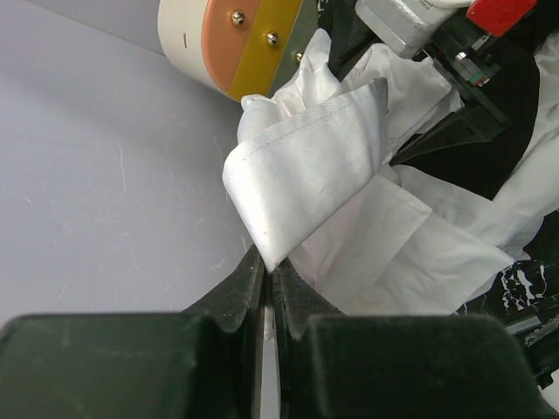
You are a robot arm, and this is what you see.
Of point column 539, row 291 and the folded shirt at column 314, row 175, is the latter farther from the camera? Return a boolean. False
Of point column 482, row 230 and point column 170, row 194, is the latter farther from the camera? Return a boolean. True
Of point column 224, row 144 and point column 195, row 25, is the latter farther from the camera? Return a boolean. False
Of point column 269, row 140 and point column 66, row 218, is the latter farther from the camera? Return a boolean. True
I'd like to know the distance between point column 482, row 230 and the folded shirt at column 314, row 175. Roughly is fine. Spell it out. Two hundred fifty-four millimetres.
